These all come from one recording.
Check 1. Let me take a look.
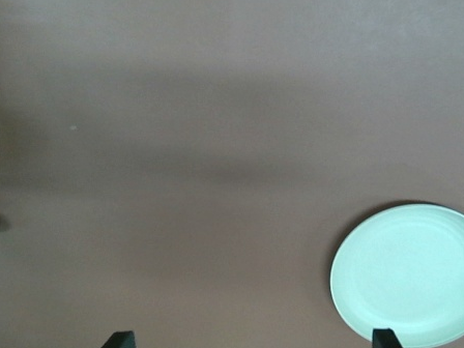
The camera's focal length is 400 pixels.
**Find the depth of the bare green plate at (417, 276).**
Roughly 21.4 inches.

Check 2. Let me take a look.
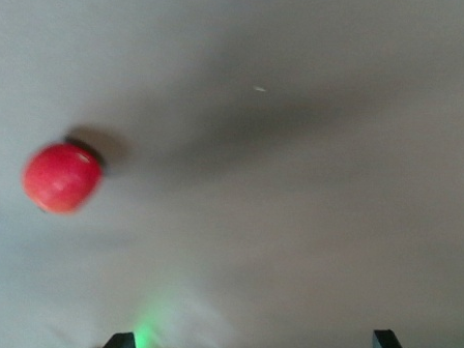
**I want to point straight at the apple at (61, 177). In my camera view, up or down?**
Up in the wrist-cam view.

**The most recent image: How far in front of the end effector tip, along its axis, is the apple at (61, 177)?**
10.1 inches from the fingertips.

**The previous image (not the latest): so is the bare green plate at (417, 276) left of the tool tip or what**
Nope

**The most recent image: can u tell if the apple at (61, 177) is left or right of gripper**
The apple at (61, 177)? left.

